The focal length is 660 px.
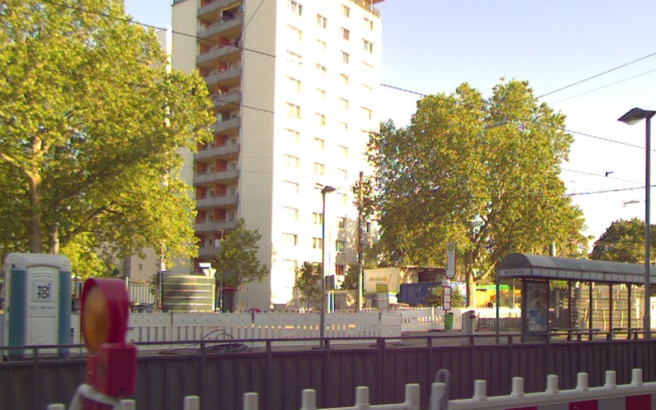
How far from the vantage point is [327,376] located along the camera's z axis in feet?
23.1

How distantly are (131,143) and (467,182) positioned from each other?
21.4 meters

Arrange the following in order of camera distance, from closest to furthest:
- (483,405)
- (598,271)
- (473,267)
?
(483,405)
(598,271)
(473,267)

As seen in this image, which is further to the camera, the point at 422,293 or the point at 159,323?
the point at 422,293

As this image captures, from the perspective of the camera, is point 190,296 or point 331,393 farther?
point 190,296

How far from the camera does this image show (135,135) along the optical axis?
31.2 m

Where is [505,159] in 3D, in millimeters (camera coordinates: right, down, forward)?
(11814, -2921, 43487)

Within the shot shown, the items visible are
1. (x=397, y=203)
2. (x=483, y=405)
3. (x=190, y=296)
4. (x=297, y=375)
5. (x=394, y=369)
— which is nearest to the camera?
(x=297, y=375)

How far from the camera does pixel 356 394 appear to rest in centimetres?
718

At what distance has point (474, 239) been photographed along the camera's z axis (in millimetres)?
51321

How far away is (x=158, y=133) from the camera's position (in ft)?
103

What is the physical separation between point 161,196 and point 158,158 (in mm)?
3643

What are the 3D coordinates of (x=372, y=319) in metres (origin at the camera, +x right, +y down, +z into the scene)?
(1.41, 3.47, 20.43)

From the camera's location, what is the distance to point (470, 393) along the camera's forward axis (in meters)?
8.06

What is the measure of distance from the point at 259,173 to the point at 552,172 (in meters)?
36.0

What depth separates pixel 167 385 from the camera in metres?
6.17

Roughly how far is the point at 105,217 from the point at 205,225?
117ft

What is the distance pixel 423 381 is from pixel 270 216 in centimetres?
6351

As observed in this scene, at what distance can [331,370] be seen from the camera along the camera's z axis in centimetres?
712

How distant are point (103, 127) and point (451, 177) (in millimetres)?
21945

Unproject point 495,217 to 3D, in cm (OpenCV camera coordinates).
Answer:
(1239, 81, 4775)

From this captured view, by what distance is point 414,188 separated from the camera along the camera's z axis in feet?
180

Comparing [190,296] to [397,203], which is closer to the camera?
[190,296]
